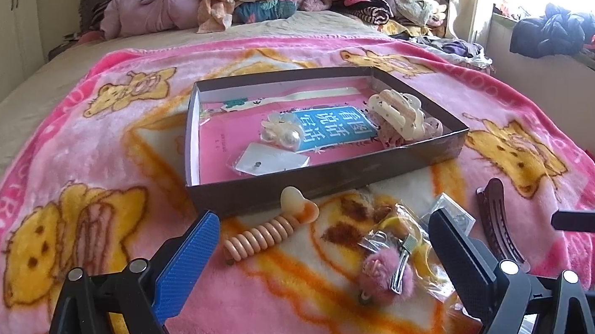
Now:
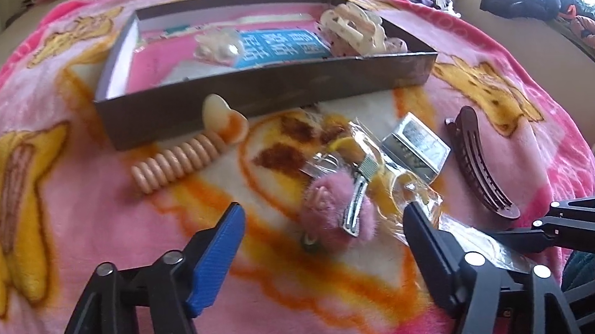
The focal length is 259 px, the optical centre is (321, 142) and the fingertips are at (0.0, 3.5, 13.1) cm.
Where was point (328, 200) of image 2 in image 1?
[381, 270]
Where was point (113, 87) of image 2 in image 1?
[192, 166]
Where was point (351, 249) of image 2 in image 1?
[395, 303]
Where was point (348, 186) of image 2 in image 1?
[395, 260]
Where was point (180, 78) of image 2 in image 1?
[254, 163]
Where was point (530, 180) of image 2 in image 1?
[546, 236]
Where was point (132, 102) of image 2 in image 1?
[221, 189]
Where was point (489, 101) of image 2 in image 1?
[515, 165]
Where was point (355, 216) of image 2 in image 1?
[399, 280]
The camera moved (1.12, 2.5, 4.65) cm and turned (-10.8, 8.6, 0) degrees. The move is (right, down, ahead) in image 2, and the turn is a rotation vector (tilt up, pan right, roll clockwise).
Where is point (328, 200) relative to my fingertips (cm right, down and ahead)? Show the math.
Same point in image 1: (381, 270)
Lens distortion: too large to triangulate
Depth by eye: about 11.1 cm
Right of the camera = (x - centre x) * depth / focal length = (328 - 321) * 11.1 / 259 = 0.3 cm
Down from the camera = (y - centre y) * depth / focal length = (200 - 142) * 11.1 / 259 = 2.5 cm
From the fingertips = (right, down, depth) - fingertips = (0.3, 2.5, 11.1) - (0.0, 3.5, 13.1) = (0.3, -1.0, -2.0) cm
Between the fingers? maybe
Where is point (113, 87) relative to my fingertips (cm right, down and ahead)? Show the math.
Same point in image 1: (192, 166)
Lens distortion: too large to triangulate
Depth by eye: about 14.4 cm
Right of the camera: about -15.7 cm
Down from the camera: about -4.2 cm
From the fingertips = (right, down, depth) - fingertips = (-15.7, -4.2, 14.4) - (0.0, 3.5, 13.1) = (-15.7, -7.7, 1.3) cm
Between the fingers? no
